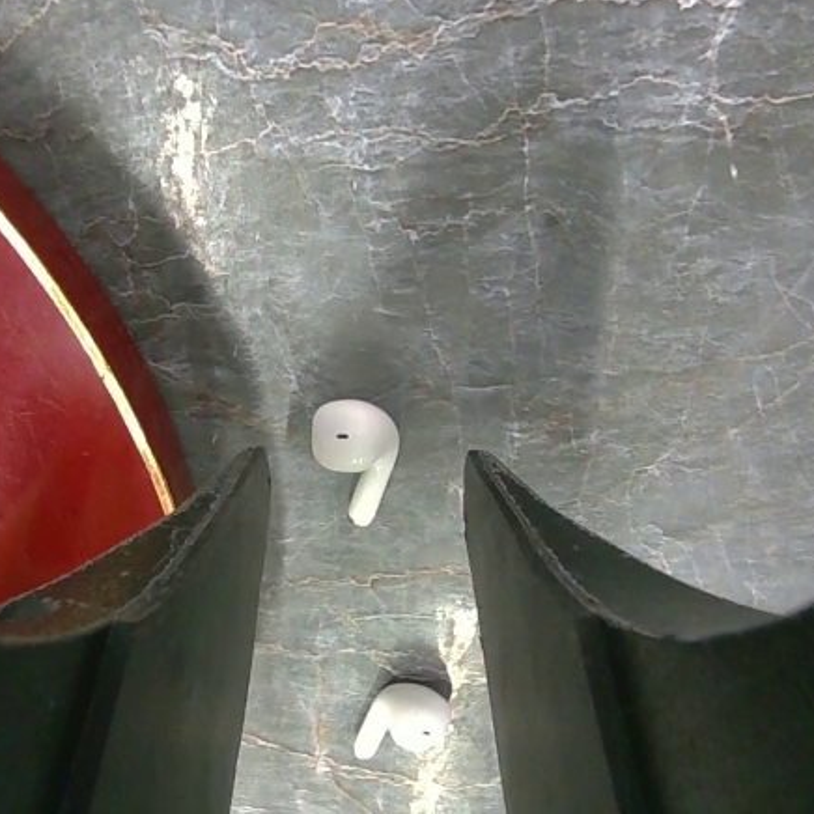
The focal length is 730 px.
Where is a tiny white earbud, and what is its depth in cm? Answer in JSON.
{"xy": [409, 712], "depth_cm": 18.0}
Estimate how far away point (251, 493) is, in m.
0.127
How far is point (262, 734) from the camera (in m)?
0.199
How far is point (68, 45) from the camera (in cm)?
13.6
